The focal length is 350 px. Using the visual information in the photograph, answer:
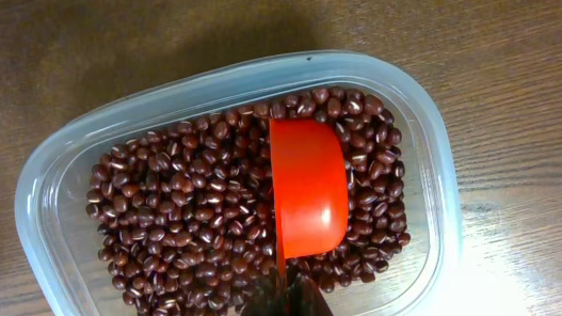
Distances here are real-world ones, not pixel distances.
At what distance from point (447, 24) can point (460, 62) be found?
0.021 metres

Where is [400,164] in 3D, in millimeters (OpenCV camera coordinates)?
(49, 3, 141)

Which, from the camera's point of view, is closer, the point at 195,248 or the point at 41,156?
the point at 41,156

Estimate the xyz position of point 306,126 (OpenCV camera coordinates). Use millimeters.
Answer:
(10, -12, 131)

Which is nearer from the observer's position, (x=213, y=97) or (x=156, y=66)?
(x=213, y=97)

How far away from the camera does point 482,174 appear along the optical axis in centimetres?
19.7

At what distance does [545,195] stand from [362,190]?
0.444 feet

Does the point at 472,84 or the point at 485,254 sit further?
the point at 485,254

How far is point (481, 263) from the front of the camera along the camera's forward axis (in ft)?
0.685

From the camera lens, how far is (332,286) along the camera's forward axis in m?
0.159

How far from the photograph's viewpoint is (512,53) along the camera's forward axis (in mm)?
184

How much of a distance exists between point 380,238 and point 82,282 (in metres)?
0.126

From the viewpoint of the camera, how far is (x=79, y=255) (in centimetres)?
14.3

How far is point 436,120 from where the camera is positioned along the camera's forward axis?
11.9 cm

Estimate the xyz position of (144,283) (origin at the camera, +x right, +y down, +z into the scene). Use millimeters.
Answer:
(-61, 57, 156)

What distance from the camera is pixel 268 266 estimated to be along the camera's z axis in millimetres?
151

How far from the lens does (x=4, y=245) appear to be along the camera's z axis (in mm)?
210

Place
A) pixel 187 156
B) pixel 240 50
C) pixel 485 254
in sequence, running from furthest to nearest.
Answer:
pixel 485 254
pixel 240 50
pixel 187 156

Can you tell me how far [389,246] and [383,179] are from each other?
1.25 inches

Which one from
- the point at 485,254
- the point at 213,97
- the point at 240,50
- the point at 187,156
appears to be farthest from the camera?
the point at 485,254

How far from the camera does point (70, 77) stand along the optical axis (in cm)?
18.9

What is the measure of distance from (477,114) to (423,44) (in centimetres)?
5.0

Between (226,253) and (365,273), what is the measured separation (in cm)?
6.4
